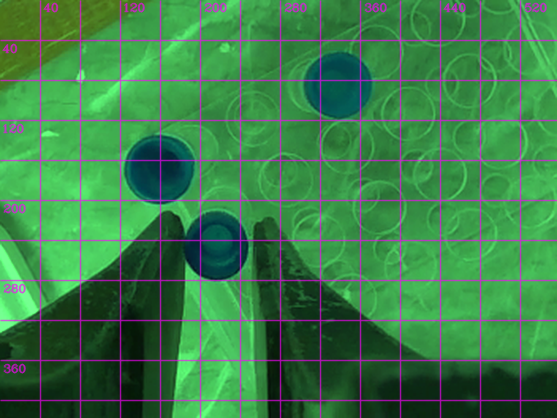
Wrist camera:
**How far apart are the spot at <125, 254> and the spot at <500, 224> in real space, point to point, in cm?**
14.6 cm

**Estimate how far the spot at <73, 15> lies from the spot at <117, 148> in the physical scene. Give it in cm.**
4.6 cm

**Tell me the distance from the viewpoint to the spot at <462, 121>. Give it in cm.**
22.0 cm

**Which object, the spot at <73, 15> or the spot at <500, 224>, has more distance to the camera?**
the spot at <500, 224>

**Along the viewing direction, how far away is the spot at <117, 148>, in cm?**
21.4 cm

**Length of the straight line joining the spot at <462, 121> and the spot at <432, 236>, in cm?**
3.8 cm

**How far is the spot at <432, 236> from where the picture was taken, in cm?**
22.5 cm

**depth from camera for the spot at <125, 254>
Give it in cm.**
11.9 cm

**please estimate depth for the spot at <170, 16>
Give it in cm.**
20.9 cm

